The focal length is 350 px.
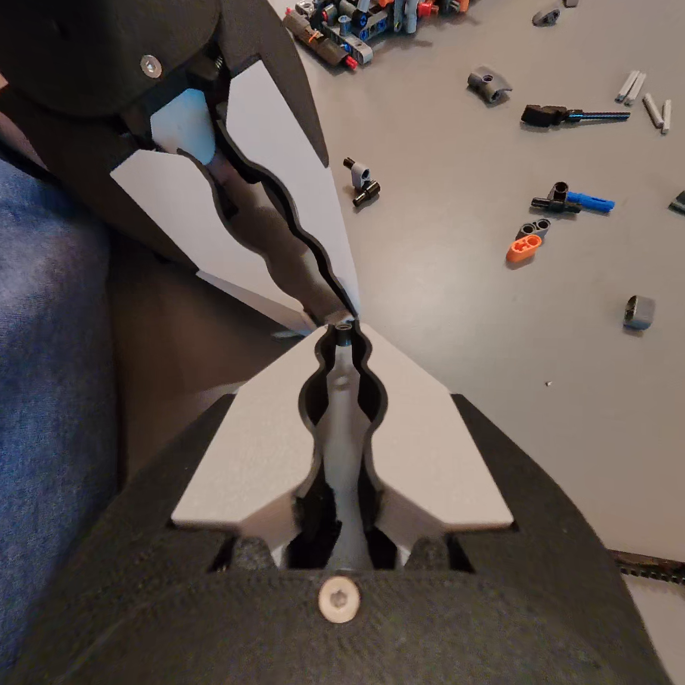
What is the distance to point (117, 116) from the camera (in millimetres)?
124

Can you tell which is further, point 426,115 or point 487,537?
point 426,115

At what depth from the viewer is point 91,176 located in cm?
12.0

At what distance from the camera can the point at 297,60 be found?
0.132m

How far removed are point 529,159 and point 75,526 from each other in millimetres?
280

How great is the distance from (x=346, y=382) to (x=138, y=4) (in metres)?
0.148

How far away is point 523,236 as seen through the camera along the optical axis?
180 mm

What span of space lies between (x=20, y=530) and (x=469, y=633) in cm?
13.7

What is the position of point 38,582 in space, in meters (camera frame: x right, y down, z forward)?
(-0.098, 0.078, 0.108)

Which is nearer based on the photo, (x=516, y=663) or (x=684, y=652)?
(x=516, y=663)

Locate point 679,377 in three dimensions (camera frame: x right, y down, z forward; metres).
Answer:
(0.147, 0.016, 0.149)

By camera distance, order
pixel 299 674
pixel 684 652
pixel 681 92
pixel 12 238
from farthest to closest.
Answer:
pixel 681 92
pixel 12 238
pixel 684 652
pixel 299 674

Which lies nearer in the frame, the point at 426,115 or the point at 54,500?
the point at 54,500

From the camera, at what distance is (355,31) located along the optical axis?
25.9 centimetres

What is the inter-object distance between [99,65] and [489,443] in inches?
6.18

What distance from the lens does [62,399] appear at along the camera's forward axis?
0.132 m

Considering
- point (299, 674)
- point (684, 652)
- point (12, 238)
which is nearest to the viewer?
point (299, 674)

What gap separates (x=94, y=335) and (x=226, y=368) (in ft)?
0.192

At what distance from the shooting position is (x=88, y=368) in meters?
0.149

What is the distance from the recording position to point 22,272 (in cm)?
13.9

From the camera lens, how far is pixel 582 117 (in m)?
0.208

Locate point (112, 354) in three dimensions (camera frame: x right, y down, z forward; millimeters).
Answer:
(-116, 7, 175)
